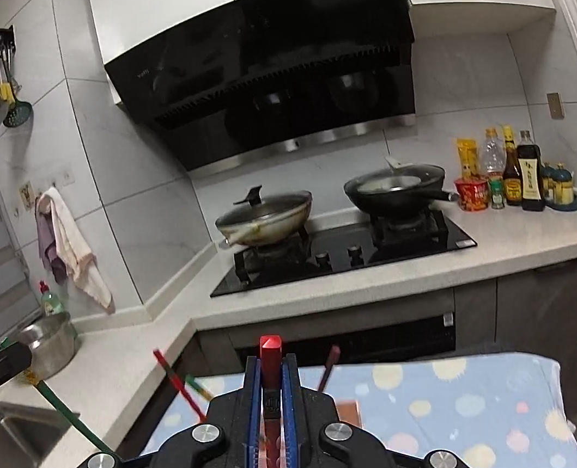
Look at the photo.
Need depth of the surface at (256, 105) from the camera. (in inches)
The surface at (256, 105) sits about 43.0 inches away.

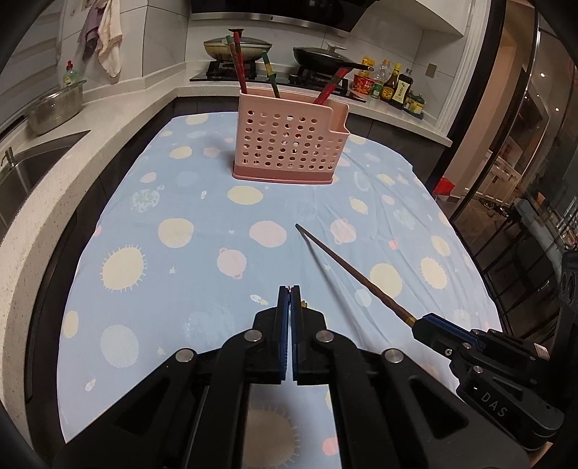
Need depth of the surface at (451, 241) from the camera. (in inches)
The surface at (451, 241) sits about 14.8 inches away.

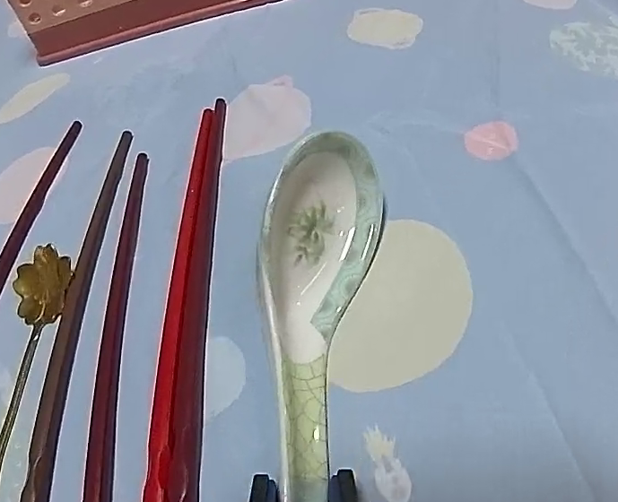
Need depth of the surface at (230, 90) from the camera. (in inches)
The surface at (230, 90) sits about 9.1 inches away.

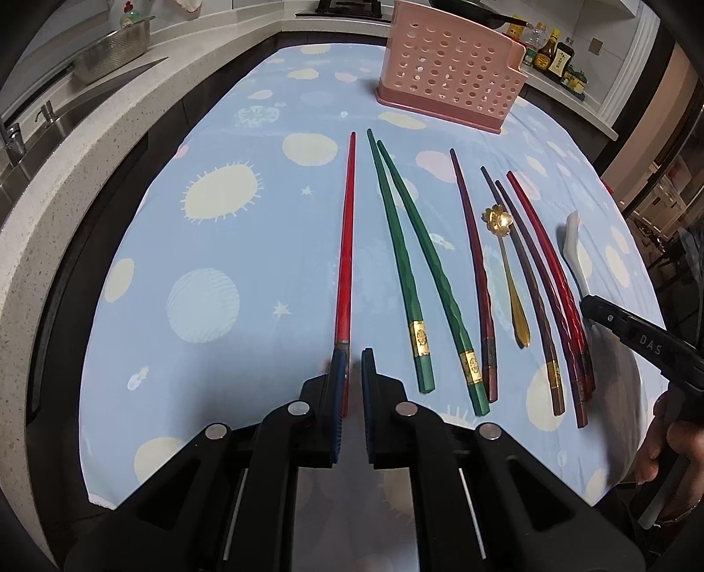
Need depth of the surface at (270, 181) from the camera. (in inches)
The surface at (270, 181) sits about 7.6 inches away.

